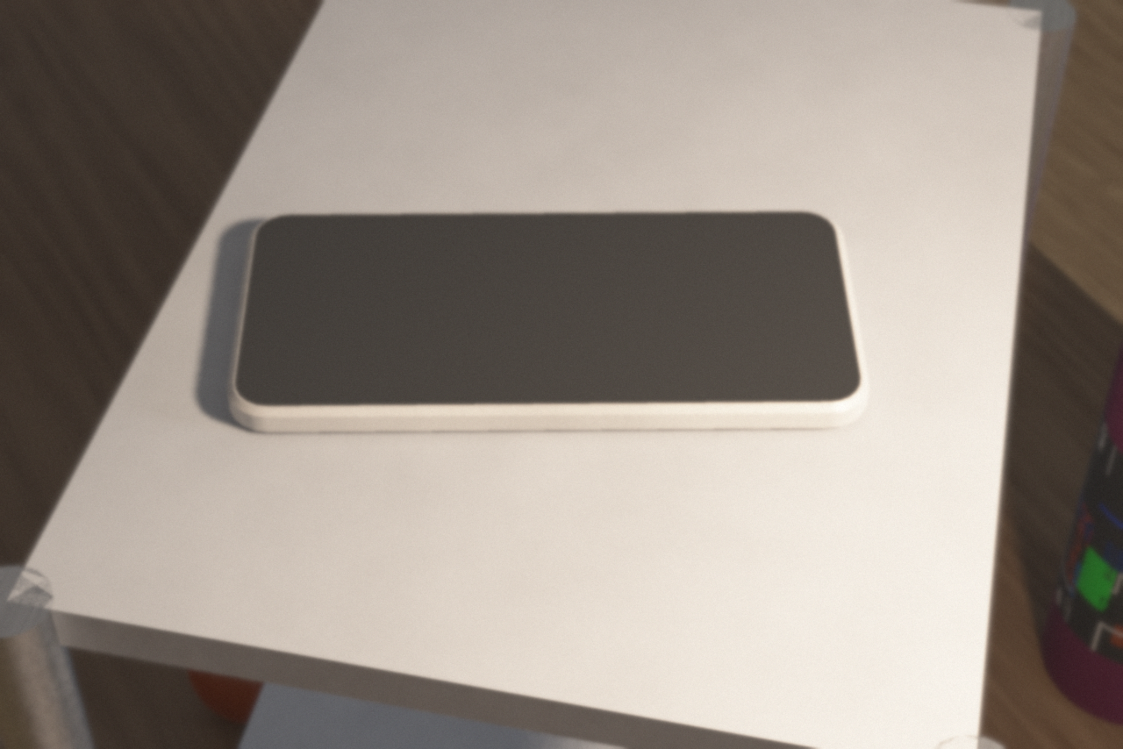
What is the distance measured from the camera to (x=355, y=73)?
58.4 cm

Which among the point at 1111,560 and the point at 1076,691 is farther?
the point at 1076,691

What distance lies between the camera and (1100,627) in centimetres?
86.1

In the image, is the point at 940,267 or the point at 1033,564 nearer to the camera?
the point at 940,267

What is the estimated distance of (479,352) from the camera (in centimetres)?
49.0

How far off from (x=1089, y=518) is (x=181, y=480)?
0.480 metres

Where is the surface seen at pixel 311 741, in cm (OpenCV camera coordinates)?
(-7.9, 11.5, 64.4)

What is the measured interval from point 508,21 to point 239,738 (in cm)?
40.4

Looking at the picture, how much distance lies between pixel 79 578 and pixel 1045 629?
1.867ft

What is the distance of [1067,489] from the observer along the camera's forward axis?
3.253 feet

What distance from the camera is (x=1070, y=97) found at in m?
2.529

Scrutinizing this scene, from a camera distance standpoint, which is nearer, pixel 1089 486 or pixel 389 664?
pixel 389 664

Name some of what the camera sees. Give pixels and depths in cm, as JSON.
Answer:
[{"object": "phone", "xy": [547, 322], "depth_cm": 49.8}]

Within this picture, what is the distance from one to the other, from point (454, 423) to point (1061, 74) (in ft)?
0.802

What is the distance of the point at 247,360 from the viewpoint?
1.600ft

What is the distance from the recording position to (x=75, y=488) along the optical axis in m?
0.469

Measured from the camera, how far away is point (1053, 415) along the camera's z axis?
3.372ft

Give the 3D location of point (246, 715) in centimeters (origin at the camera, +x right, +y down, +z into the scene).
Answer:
(-13.3, 14.4, 86.3)
